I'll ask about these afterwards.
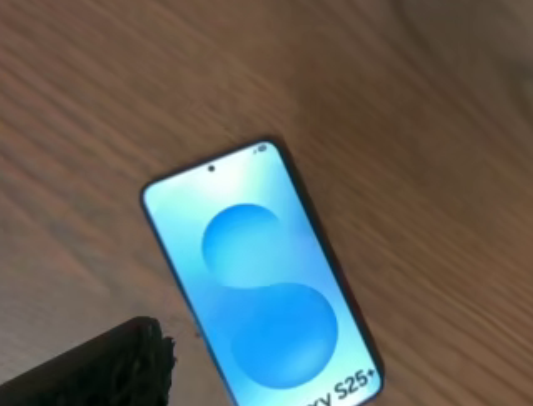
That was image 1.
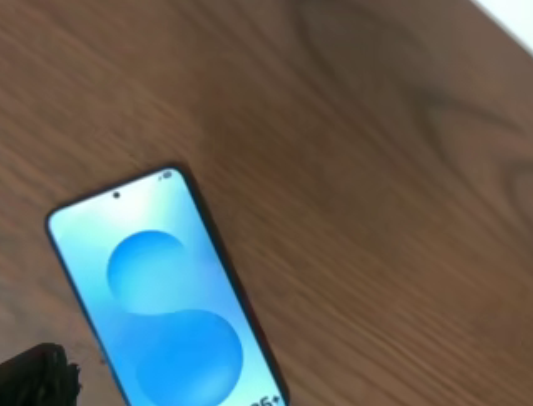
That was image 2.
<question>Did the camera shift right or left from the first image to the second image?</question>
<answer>right</answer>
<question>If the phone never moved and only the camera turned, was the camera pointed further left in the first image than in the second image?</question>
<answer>yes</answer>
